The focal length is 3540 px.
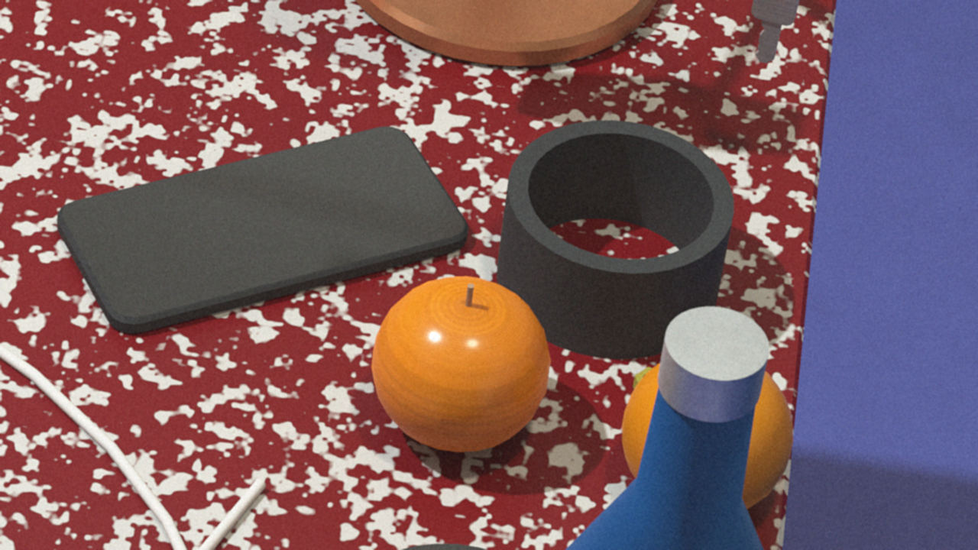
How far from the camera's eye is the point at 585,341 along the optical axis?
1.43 m

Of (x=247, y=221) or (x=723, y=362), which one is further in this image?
(x=247, y=221)

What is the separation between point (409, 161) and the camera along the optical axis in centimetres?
149.8

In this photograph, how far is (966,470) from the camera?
8.679ft

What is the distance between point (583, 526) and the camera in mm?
1366

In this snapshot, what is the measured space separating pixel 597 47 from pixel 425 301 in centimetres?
24.7

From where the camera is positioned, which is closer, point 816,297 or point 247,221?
point 247,221

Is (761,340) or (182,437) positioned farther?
(182,437)

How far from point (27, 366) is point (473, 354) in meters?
0.18

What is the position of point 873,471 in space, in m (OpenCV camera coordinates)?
(0.286, 0.146, 2.635)

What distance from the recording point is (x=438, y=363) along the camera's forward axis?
1346 mm

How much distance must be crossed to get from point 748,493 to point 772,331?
0.412 ft

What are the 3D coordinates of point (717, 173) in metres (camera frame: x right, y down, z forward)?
(0.094, -0.041, 1.450)

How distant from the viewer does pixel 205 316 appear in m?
1.43

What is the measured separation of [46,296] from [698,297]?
0.864ft

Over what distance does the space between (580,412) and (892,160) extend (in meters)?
1.52

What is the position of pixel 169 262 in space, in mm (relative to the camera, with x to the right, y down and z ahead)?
(-130, -5, 1440)

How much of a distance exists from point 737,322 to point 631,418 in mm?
338

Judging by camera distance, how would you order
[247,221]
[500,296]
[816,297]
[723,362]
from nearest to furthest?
[723,362] < [500,296] < [247,221] < [816,297]

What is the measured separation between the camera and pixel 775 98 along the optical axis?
5.132ft

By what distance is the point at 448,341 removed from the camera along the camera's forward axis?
1.35 metres

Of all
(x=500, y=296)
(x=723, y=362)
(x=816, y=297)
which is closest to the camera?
(x=723, y=362)

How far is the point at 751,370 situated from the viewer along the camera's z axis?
1.00m
